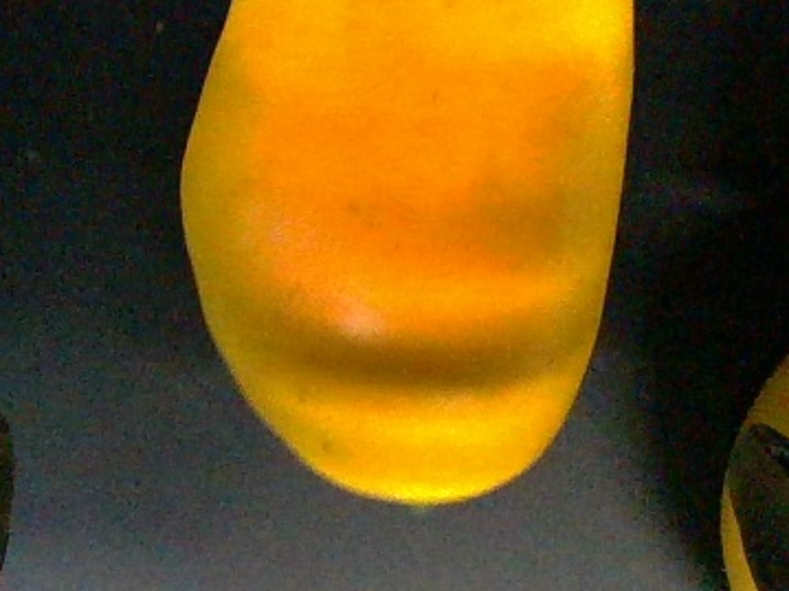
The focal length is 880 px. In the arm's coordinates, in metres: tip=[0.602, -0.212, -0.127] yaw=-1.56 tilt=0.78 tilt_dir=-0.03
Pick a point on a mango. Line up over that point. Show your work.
Mango: at (409, 113)
Spot straight below the gripper: (356, 453)
Error right in the picture ~ 0.005 m
Error up in the picture ~ 0.041 m
Picture right, in the arm's axes = (cos(yaw), sin(yaw)) = (cos(-1.56), sin(-1.56)) = (0.011, -1.000)
Picture up, in the arm's axes = (-sin(yaw), cos(yaw)) = (1.000, 0.011)
Move = error right * picture right + error up * picture up = 0.005 * (0.011, -1.000) + 0.041 * (1.000, 0.011) = (0.041, -0.005) m
New position = tip + move = (0.602, -0.212) + (0.041, -0.005) = (0.643, -0.217) m
Length of the move = sqrt(0.041**2 + (-0.005)**2) = 0.041 m
Lined up to begin with (within 0.02 m)? 0.041 >= 0.02, so no
